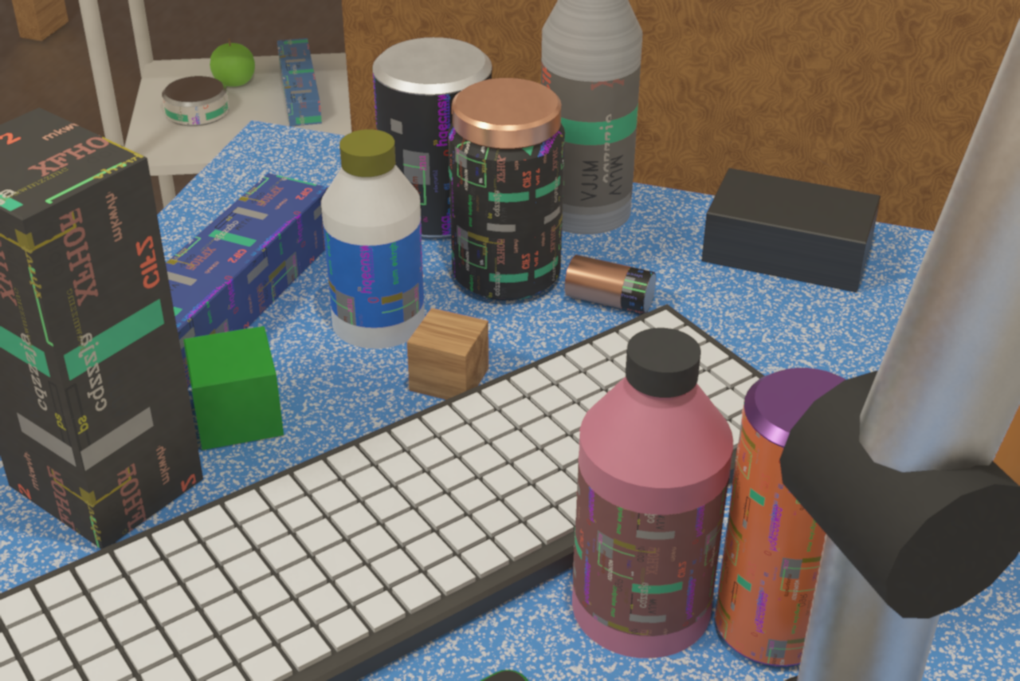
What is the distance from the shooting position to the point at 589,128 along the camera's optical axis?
0.858 meters

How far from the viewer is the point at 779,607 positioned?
0.593 meters

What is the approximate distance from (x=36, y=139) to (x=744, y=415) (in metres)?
0.331

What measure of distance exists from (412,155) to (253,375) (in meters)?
0.209

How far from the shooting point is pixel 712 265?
87.6 cm

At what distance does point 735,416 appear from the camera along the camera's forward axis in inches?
29.00

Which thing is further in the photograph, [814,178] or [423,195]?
[814,178]

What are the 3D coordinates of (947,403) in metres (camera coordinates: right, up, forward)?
(0.133, -0.019, 0.423)

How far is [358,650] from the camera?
1.997 feet

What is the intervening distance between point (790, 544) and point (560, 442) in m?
0.173

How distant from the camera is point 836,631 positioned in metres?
0.488

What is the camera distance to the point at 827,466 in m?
0.457

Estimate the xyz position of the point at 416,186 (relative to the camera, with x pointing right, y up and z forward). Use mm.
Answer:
(-59, 97, 873)

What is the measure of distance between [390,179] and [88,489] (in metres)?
0.233

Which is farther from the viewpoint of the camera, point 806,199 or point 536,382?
point 806,199

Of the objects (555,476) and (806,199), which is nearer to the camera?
(555,476)

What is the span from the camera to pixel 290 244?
0.844 meters
